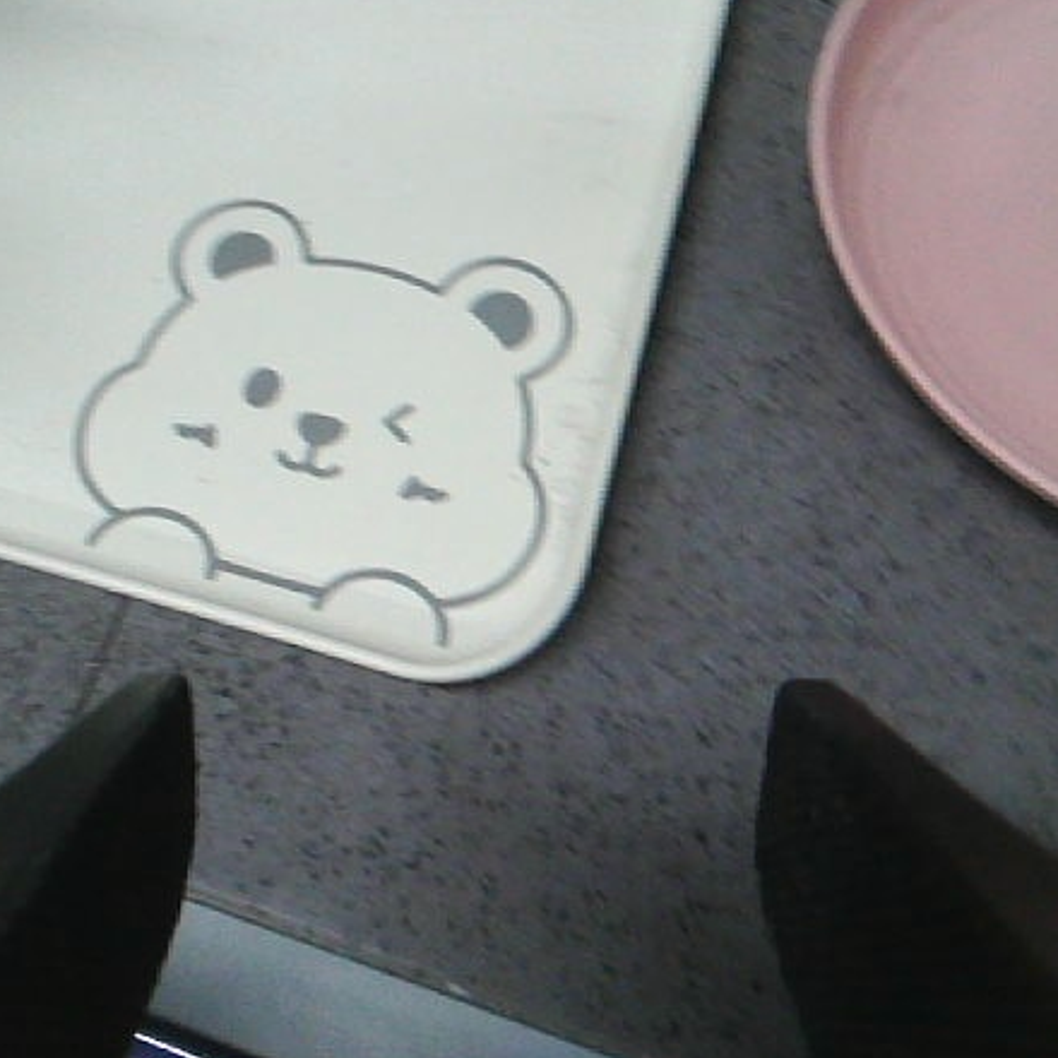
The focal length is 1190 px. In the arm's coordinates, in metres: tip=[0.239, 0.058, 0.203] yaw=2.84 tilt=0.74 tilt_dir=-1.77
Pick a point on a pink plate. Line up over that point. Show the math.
Pink plate: at (1035, 119)
Going straight down, the gripper lands at: (535, 854)
Error right in the image ≈ 0.131 m
Error up in the image ≈ 0.185 m
Image right, in the arm's axes = (cos(yaw), sin(yaw)) = (cos(2.84), sin(2.84)) = (-0.955, 0.297)
Image up, in the arm's axes = (-sin(yaw), cos(yaw)) = (-0.297, -0.955)
Move = error right · image right + error up · image up = 0.131 · (-0.955, 0.297) + 0.185 · (-0.297, -0.955) = (-0.180, -0.138) m
Target = tip + move = (0.239, 0.058) + (-0.180, -0.138) = (0.059, -0.080) m
Length of the move = √((-0.180)² + (-0.138)²) = 0.227 m
Already lined up (within 0.02 m)? 0.227 ≥ 0.02, so no
